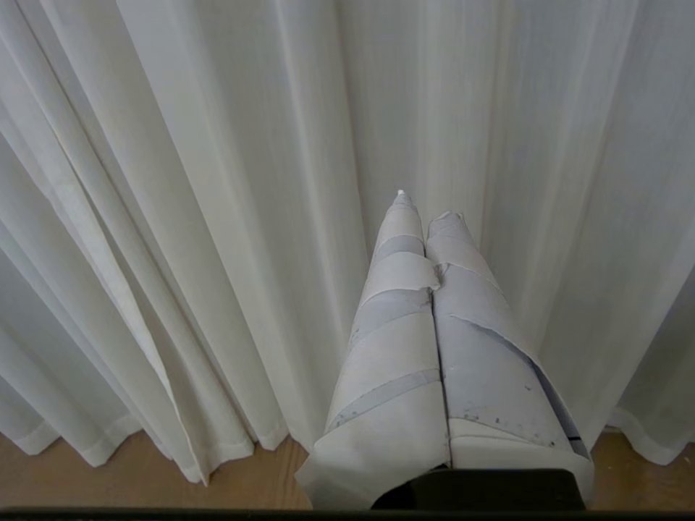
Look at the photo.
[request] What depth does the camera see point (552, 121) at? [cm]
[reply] 58.1 cm
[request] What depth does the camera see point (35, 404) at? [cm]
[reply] 112.0 cm
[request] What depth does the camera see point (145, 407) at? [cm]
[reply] 101.1 cm
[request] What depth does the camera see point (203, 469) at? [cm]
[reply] 117.0 cm
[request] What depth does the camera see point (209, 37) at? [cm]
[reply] 55.9 cm
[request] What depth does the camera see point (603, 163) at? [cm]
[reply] 60.9 cm
